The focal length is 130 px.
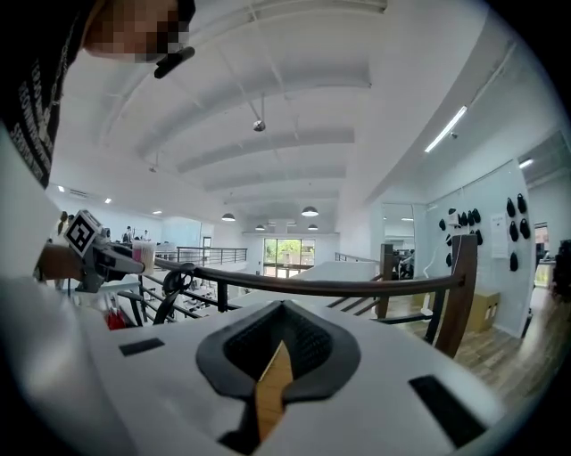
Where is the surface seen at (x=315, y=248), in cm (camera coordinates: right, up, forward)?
(141.8, -75.5, 625.7)

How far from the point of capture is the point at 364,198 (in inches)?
94.71

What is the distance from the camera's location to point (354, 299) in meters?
1.76

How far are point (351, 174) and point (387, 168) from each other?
1.96 meters

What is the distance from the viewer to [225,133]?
254.0cm

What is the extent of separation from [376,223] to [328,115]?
2493 mm

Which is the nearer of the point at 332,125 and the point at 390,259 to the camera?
the point at 390,259

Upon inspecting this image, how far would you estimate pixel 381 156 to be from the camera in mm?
1496

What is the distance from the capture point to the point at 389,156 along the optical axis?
1.29m

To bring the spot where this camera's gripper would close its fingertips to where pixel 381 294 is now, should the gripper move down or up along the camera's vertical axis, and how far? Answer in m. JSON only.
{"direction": "down", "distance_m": 0.270}

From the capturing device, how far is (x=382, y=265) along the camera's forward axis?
5.647 ft

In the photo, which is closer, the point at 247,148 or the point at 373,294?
the point at 373,294

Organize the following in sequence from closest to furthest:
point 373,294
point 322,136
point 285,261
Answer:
point 373,294 < point 322,136 < point 285,261

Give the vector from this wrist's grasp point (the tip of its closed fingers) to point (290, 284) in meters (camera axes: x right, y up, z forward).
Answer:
(0.034, -0.227, 0.585)

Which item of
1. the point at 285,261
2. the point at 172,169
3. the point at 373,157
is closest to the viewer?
the point at 373,157

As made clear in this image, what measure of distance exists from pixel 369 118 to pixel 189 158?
457.9 centimetres

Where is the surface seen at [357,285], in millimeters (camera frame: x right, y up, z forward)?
(368, -273, 617)

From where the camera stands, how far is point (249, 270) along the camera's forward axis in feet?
20.33

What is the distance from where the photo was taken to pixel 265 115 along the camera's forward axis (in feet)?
7.03

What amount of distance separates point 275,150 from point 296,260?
475.4cm

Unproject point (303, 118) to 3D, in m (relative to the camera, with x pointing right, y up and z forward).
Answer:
(0.369, 2.274, 2.224)

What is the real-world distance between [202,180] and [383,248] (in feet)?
19.05

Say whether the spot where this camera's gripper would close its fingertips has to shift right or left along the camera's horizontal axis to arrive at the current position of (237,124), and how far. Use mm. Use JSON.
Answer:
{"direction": "left", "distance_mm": 998}

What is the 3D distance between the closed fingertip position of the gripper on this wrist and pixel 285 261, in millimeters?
6382

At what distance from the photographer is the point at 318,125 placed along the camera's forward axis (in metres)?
2.37

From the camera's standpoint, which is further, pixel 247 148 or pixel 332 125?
pixel 247 148

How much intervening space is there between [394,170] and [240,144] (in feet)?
10.96
